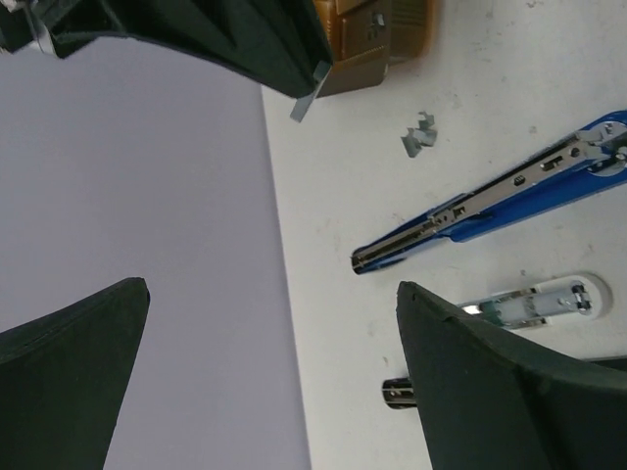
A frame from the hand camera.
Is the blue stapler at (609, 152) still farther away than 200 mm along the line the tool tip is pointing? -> nope
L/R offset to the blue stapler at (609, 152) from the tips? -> right by 172 mm
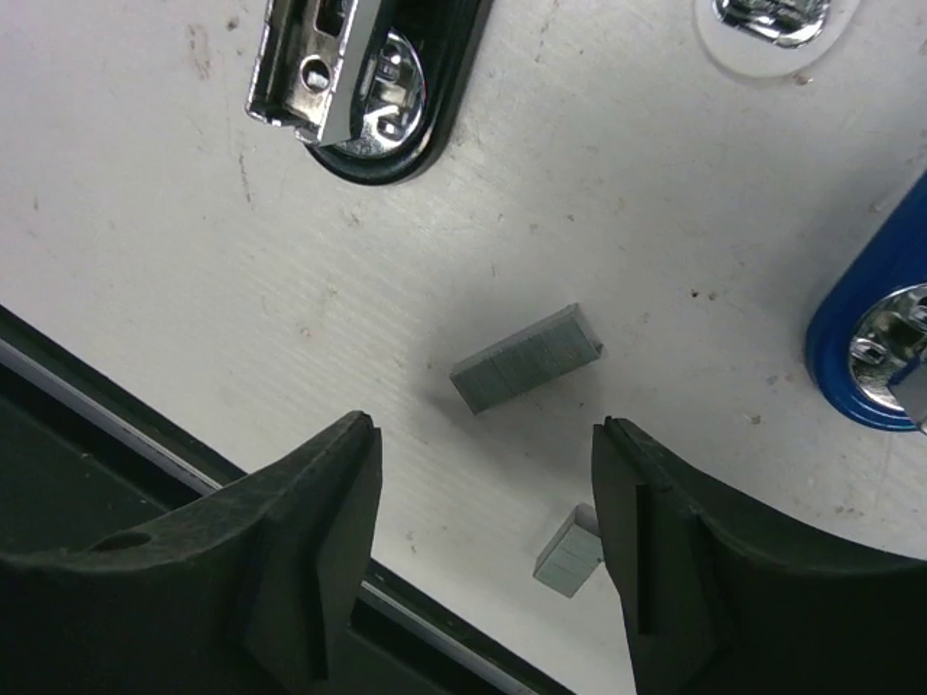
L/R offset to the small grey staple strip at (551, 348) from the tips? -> right by 15 mm
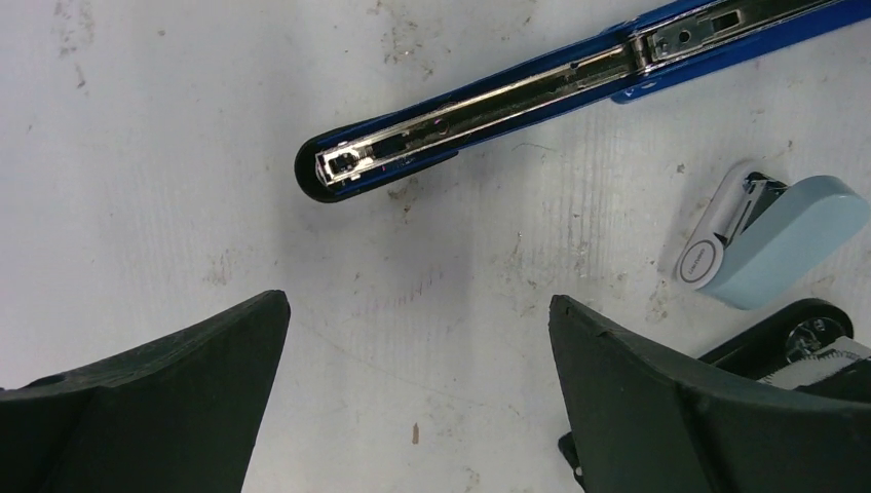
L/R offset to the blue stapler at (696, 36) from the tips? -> right by 104 mm
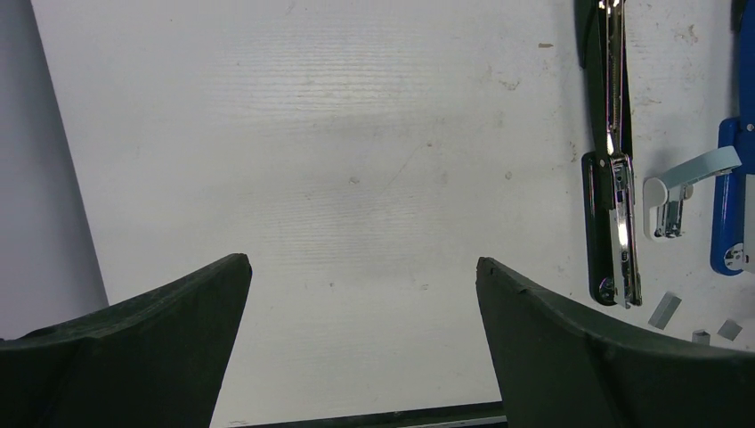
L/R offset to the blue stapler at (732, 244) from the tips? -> right by 344 mm
